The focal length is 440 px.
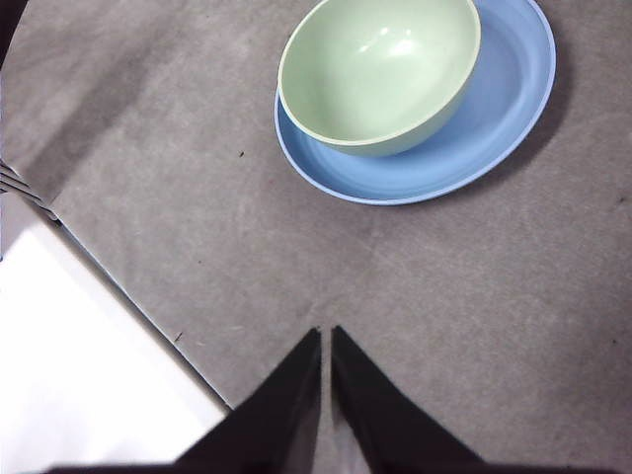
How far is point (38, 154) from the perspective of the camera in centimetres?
48.0

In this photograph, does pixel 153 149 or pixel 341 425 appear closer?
pixel 341 425

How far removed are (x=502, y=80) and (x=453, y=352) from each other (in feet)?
0.624

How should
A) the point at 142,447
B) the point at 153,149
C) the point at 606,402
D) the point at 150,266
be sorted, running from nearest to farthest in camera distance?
the point at 606,402 → the point at 142,447 → the point at 150,266 → the point at 153,149

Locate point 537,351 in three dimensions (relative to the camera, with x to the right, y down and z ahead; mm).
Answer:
(121, 65, 253)

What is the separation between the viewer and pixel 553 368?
9.72 inches

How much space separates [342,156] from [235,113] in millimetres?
120

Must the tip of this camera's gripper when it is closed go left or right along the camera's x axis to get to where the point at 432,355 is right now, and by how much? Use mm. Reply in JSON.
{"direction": "right", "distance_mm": 65}

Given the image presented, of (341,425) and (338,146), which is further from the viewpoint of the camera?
(338,146)

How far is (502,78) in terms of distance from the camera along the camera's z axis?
0.314 meters

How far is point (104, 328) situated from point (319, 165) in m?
0.221

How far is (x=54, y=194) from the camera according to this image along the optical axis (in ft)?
1.471

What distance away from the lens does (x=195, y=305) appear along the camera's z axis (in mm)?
345

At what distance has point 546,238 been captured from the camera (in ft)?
0.884

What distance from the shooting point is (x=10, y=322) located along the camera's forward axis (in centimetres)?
40.7

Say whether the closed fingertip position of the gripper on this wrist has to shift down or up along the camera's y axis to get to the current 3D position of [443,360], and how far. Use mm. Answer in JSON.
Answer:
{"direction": "down", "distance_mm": 46}

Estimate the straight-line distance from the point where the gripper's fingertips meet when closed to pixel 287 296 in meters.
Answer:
0.199

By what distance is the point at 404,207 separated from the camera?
1.024 feet

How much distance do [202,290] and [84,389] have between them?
12.3 centimetres

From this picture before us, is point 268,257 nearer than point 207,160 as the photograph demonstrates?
Yes

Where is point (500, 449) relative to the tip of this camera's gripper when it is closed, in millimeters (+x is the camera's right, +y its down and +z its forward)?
(95, 87, 121)

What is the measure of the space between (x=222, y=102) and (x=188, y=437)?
28.0 centimetres

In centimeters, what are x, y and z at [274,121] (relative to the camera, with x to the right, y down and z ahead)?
(-4.3, -9.7, 38.1)

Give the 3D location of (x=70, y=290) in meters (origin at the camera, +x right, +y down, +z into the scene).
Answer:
(-0.223, 0.049, 0.394)

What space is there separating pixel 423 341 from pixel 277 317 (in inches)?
4.05

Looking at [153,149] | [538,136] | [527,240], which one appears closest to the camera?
[527,240]

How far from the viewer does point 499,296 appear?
26.9cm
